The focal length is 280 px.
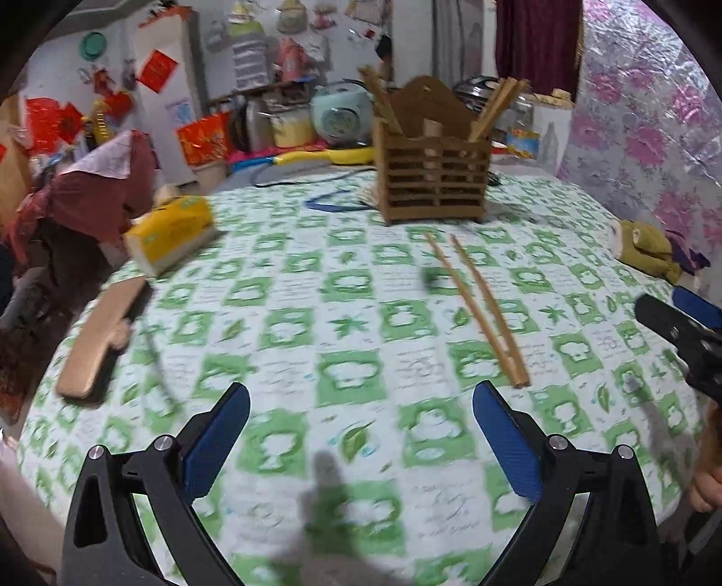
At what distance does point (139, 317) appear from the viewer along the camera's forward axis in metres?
0.23

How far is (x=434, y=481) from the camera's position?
0.403 feet

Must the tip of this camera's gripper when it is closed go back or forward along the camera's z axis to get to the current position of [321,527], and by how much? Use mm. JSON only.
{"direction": "back", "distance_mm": 26}

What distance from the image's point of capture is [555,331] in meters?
0.20

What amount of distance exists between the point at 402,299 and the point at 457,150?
0.683 feet

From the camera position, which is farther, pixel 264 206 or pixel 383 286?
pixel 264 206

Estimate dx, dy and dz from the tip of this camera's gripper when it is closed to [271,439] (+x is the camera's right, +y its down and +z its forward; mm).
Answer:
(-53, 43, 14)

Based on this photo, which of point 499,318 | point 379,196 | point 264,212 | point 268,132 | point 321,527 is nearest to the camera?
point 321,527

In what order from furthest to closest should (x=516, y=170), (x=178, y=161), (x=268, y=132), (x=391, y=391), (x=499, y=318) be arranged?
(x=178, y=161), (x=268, y=132), (x=516, y=170), (x=499, y=318), (x=391, y=391)

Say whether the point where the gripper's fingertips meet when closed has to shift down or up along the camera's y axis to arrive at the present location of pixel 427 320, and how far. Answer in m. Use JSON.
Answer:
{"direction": "up", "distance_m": 0.024}

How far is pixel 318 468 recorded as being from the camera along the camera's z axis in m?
0.13

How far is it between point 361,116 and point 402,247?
0.70m

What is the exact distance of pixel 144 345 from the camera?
0.611ft

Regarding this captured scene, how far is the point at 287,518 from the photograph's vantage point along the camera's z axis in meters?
0.11

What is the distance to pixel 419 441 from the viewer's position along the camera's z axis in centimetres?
14.2

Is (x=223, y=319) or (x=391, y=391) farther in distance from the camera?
(x=223, y=319)

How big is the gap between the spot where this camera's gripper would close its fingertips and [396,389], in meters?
0.05

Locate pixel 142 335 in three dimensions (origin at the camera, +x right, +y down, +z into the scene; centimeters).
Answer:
(-20.6, 2.6, 19.9)

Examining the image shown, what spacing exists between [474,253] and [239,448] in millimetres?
288

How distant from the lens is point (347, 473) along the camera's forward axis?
129 mm

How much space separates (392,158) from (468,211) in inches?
5.07

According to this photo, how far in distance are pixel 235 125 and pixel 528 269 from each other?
3.413ft

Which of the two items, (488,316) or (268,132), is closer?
(488,316)

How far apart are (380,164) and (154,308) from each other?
1.019 feet

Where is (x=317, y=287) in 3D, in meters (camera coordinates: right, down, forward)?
(-0.041, -0.018, 0.251)

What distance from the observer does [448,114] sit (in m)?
0.29

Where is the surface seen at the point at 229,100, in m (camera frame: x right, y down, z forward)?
(-1.078, -1.674, 1.592)
